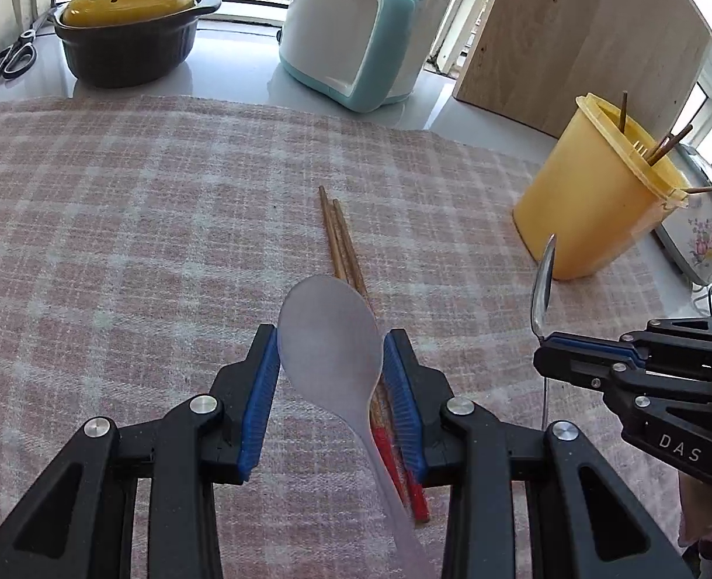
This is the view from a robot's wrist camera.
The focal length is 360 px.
The point at [87, 45] — depth in cm? Number only.
Answer: 19.5
How long would a straight line from the point at [87, 45] to the point at [233, 265] be in cm? Number only.
Answer: 25.5
What depth would a depth sensor at the camera report for the point at [638, 247] in cm? Number only.
Answer: 40.1
What's the depth of the point at [233, 265] in this frame in cm? Number only.
Answer: 20.8
Which of these is closer to the viewer: the point at [130, 98] or the point at [361, 317]?
Answer: point at [361, 317]
Is the point at [424, 465] at a shallower depth than the point at [72, 416]? Return a boolean.
Answer: True
